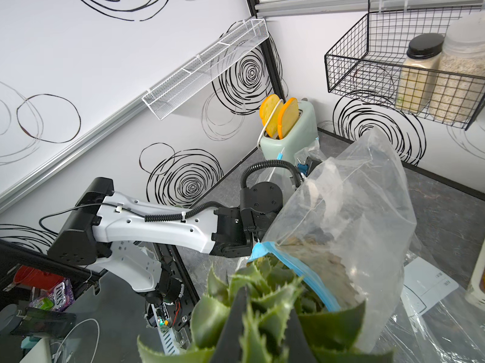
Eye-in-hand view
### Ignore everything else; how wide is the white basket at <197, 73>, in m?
0.096

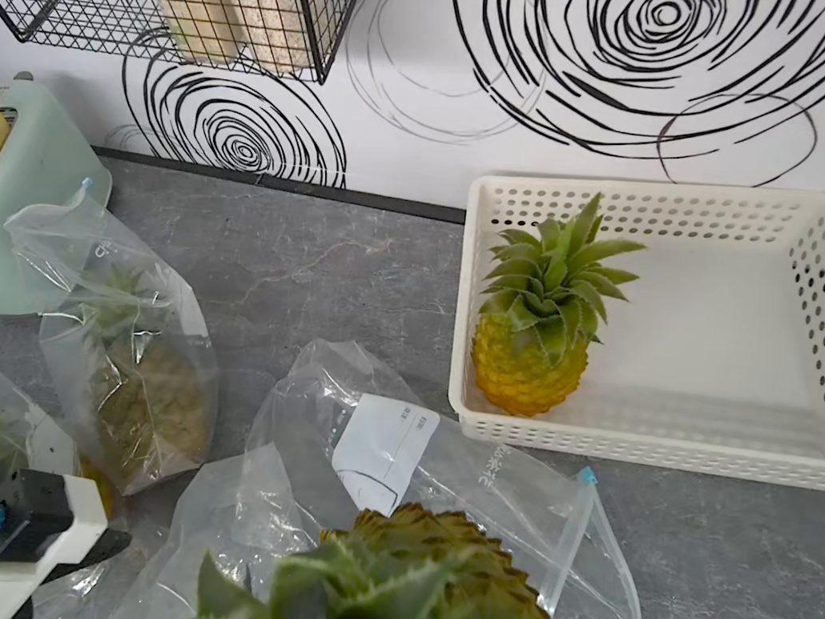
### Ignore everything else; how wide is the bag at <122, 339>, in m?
0.149

